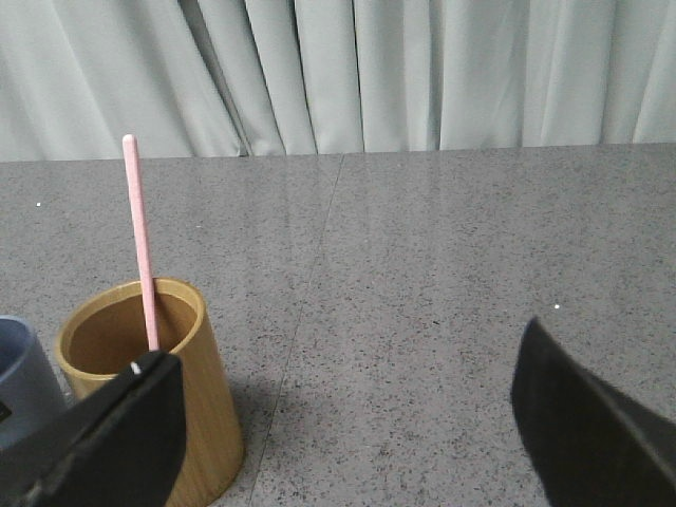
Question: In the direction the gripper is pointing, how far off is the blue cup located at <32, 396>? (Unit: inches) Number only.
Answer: 7

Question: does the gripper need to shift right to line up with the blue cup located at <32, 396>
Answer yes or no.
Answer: no

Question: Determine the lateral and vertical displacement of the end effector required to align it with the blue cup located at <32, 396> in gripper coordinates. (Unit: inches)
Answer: left by 7 and down by 5

